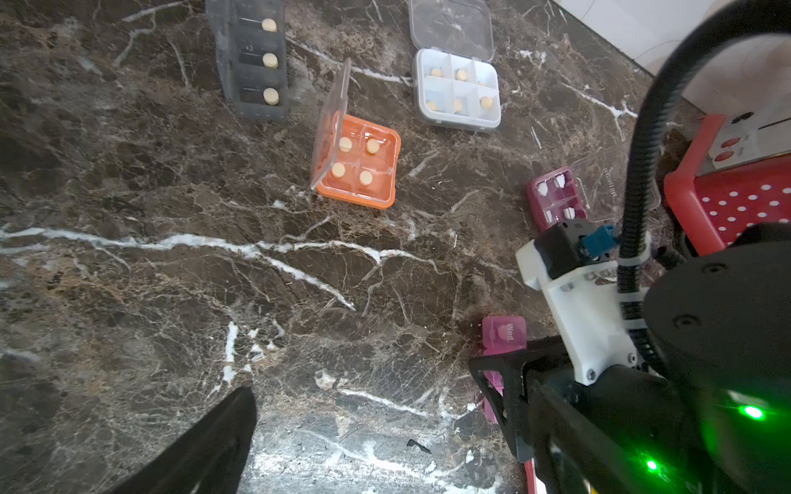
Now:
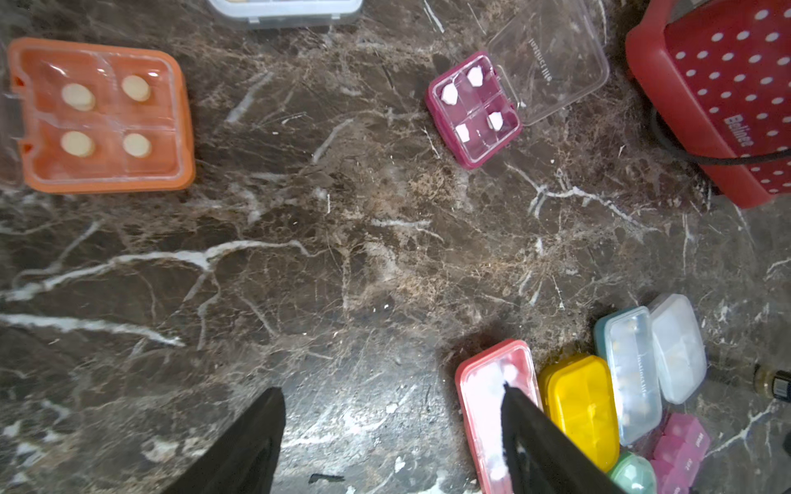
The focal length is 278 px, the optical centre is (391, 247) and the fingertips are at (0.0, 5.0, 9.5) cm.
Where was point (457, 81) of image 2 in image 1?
[548, 182]
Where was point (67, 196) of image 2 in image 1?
[319, 197]
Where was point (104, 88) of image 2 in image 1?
[358, 142]
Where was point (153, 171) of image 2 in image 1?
[370, 194]
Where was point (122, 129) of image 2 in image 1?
[361, 167]
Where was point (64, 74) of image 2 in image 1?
[341, 131]
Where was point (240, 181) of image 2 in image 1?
[408, 212]
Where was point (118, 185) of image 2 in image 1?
[352, 197]
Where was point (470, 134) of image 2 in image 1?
[552, 218]
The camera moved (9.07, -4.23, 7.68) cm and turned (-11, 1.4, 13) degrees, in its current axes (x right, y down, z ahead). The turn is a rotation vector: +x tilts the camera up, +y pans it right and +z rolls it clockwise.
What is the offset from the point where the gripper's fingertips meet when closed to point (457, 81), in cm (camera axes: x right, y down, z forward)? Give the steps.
In image 1: (548, 182)
Lens distortion: small
With the camera's turn undone = (548, 182) rotated by (11, -1.4, -13) degrees = (525, 88)
Parallax in x = 525 − 457 = 68 px
Pixels from centre = 525 − 391 = 134 px
Depth = (focal length × move right − pixels from centre × move ahead) / parallax = (278 × 9.07 − 134 × 7.68) / 68 = (2521.46 − 1029.12) / 68 = 1492.34 / 68 = 21.9 cm
Right of the camera ≈ 5.2 cm
Down from the camera ≈ -12.3 cm
From the fingertips = (right, down, depth) − fingertips = (5.2, -12.3, 21.9) − (0.0, 5.0, 9.5) = (5.2, -17.3, 12.4) cm
Between the fingers? no
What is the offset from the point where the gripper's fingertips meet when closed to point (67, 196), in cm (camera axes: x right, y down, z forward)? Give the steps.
In image 1: (319, 197)
Lens distortion: small
With the camera's turn undone = (319, 197) rotated by (11, -1.4, -13) degrees = (292, 159)
Parallax in x = 292 − 67 = 225 px
Pixels from centre = 292 − 391 = -99 px
Depth = (focal length × move right − pixels from centre × move ahead) / parallax = (278 × 9.07 − (-99) × 7.68) / 225 = (2521.46 − (-760.32)) / 225 = 3281.78 / 225 = 14.6 cm
Right of the camera ≈ -17.1 cm
Down from the camera ≈ -2.5 cm
From the fingertips = (right, down, depth) − fingertips = (-17.1, -2.5, 14.6) − (0.0, 5.0, 9.5) = (-17.1, -7.5, 5.1) cm
Between the fingers? no
